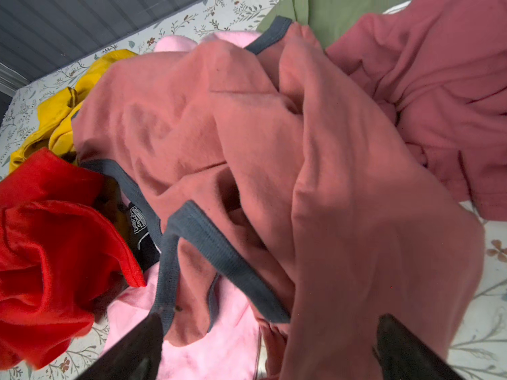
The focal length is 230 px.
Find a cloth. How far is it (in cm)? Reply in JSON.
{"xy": [39, 251], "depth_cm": 16.9}
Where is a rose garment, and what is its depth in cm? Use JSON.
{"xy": [326, 175], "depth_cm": 12.4}
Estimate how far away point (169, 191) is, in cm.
16.9
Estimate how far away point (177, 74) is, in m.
0.180
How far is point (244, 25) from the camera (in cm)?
33.0
